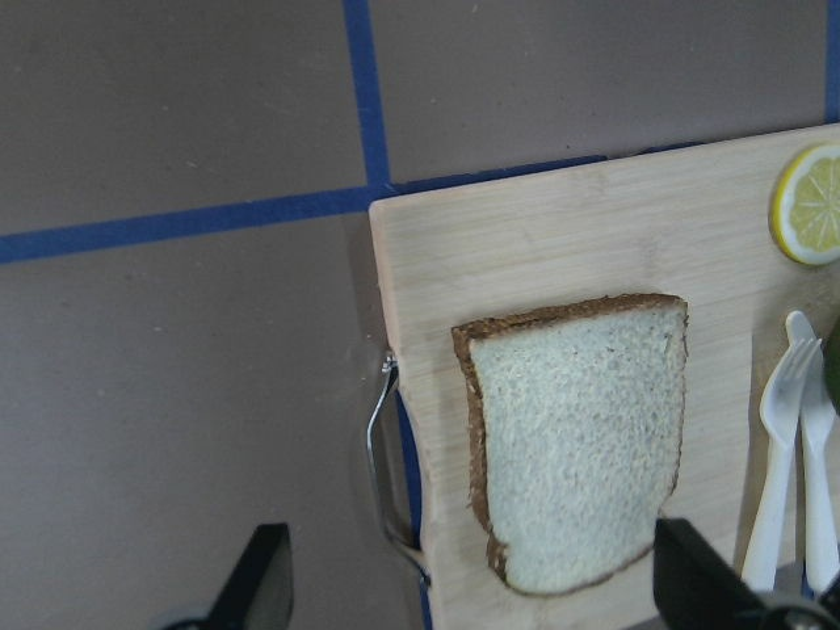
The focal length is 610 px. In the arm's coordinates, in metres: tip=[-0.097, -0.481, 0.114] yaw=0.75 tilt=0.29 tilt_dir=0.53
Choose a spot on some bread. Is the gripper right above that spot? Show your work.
Bread: at (575, 386)
Going straight down, the gripper lands at: (378, 406)
Error right in the image: about 0.084 m
Error up in the image: about 0.007 m
Image right, in the arm's axes = (cos(yaw), sin(yaw)) = (cos(0.75), sin(0.75)) = (0.732, 0.682)
Image up, in the arm's axes = (-sin(yaw), cos(yaw)) = (-0.682, 0.732)
Move = error right * image right + error up * image up = 0.084 * (0.732, 0.682) + 0.007 * (-0.682, 0.732) = (0.057, 0.062) m
Target = tip + move = (-0.097, -0.481) + (0.057, 0.062) = (-0.040, -0.419) m
Length of the move = sqrt(0.057^2 + 0.062^2) = 0.084 m
Lined up (within 0.02 m)? 0.084 >= 0.02, so no
